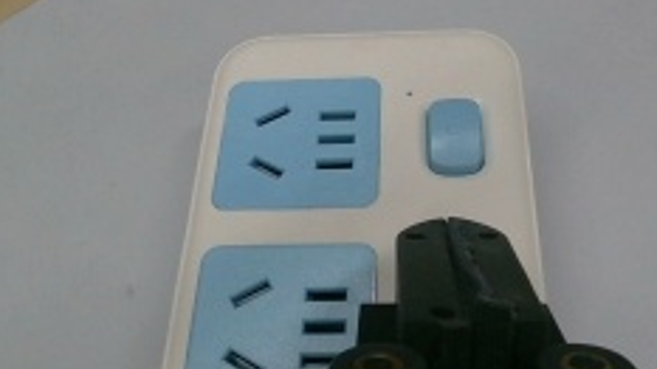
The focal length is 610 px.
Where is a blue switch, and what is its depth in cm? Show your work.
Location: (455, 136)
Edges: (427, 138), (483, 138)
Apparent span = 483 - 427 = 56 px
Real span ≈ 1.2 cm
Distance from the camera = focal length × real span / apparent span = 610 × 1.2 / 56 = 13.1 cm
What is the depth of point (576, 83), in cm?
17.0
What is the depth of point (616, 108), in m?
0.166
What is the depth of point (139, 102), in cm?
17.5
